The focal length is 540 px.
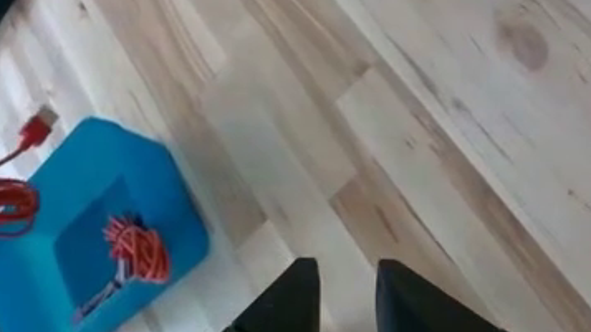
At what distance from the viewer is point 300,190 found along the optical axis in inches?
14.89

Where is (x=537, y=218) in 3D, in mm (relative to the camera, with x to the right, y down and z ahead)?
(136, 30, 297)

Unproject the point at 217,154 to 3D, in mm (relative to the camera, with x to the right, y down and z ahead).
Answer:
(-60, -8, 420)

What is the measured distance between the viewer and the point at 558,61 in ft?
0.984

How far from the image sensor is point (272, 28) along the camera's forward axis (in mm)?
404

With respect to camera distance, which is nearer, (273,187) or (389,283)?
(389,283)

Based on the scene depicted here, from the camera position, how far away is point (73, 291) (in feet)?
1.592

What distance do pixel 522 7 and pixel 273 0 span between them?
177mm

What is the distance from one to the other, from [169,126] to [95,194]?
0.093m

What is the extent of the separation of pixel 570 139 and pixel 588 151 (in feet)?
0.037

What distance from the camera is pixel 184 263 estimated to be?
39.8 cm

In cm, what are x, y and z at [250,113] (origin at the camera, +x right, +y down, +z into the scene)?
(-3.4, -3.9, 40.7)

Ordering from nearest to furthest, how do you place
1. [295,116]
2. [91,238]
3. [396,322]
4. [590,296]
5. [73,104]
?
[396,322] < [590,296] < [295,116] < [91,238] < [73,104]

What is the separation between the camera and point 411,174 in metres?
0.337

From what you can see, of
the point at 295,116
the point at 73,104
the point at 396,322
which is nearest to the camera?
the point at 396,322

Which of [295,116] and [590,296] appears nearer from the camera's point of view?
[590,296]

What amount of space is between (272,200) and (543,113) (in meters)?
0.188

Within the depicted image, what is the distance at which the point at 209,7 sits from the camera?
438 mm

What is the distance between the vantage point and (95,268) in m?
0.474

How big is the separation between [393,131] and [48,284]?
0.343 meters

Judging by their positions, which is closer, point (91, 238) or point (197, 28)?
point (197, 28)

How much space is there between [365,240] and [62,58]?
36.1 centimetres

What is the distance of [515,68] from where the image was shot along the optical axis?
0.312 meters
